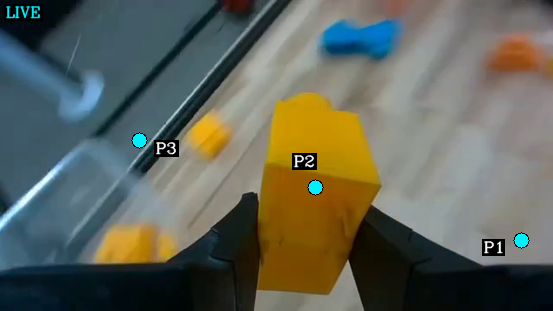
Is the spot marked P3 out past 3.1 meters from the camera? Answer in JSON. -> {"answer": false}
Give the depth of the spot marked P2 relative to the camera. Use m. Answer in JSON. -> {"answer_m": 0.077}
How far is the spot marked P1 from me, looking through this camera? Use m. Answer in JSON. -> {"answer_m": 0.370}
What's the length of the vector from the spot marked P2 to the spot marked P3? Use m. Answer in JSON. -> {"answer_m": 1.712}
